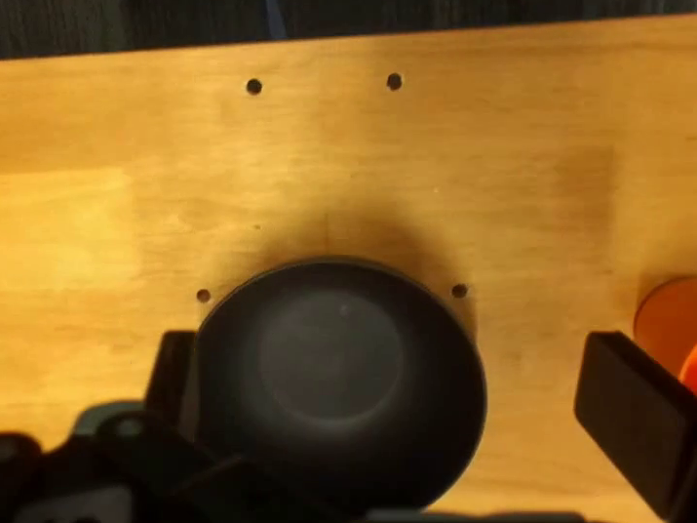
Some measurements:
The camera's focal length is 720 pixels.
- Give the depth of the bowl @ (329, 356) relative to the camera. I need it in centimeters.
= 46.3
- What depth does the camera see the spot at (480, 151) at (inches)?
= 17.0
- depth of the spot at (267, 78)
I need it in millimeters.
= 416
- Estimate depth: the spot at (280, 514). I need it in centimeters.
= 8.6
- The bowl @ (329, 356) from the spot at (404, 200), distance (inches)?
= 4.4
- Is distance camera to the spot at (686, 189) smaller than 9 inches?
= No.
